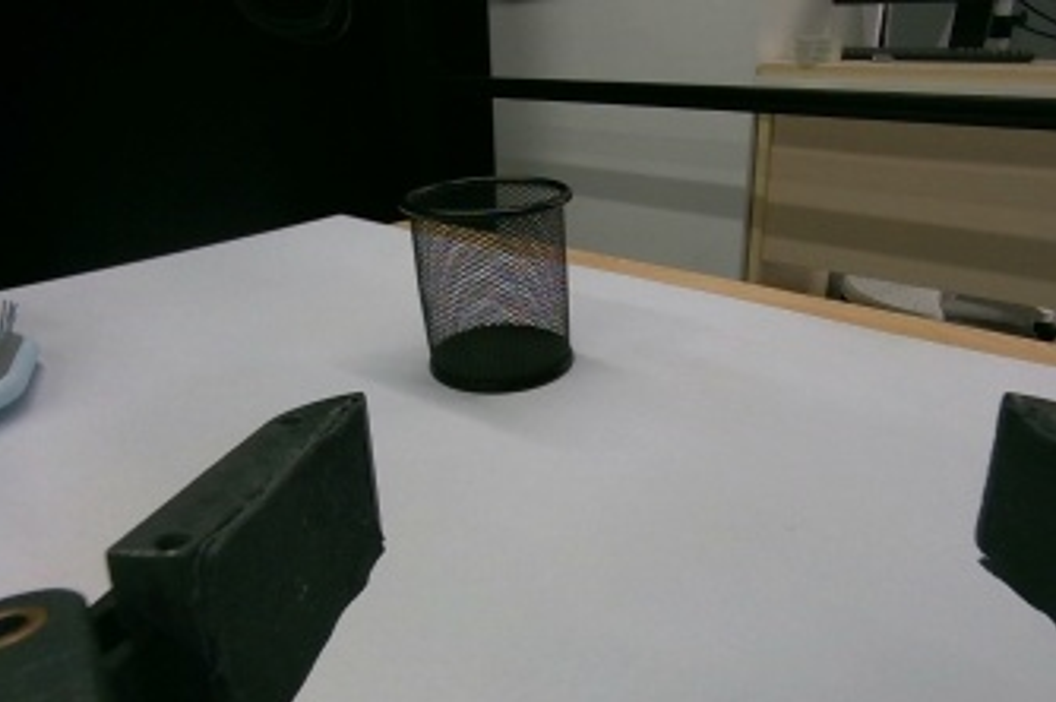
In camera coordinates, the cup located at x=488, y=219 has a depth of 32.7 centimetres.
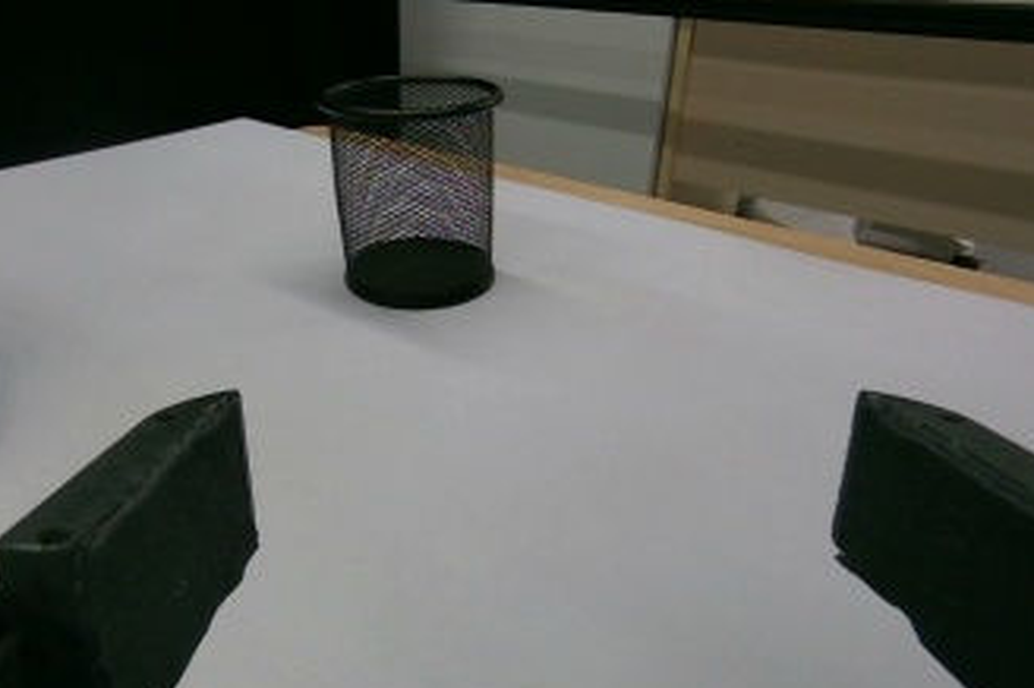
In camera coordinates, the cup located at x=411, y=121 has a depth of 30.0 centimetres.
